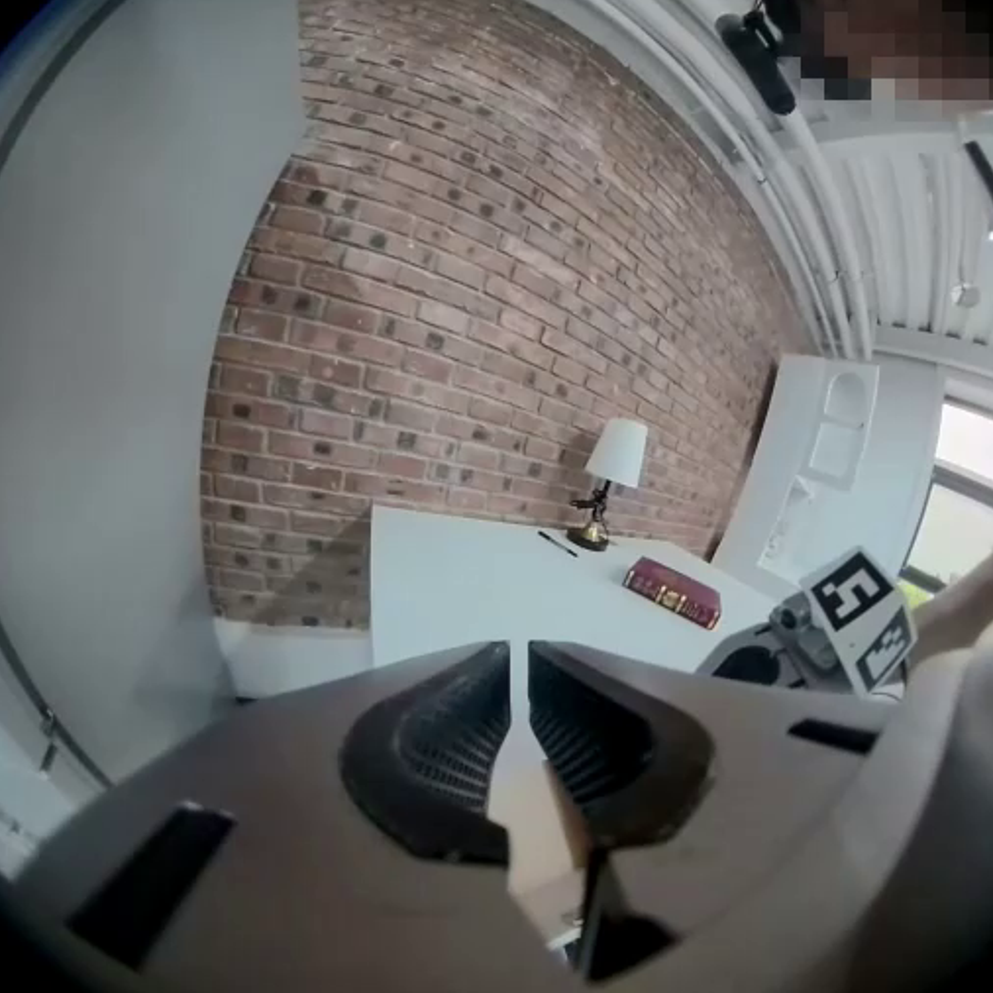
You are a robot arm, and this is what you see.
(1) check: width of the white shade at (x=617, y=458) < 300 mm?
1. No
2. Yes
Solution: 2
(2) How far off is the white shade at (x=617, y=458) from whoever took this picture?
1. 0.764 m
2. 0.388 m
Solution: 1
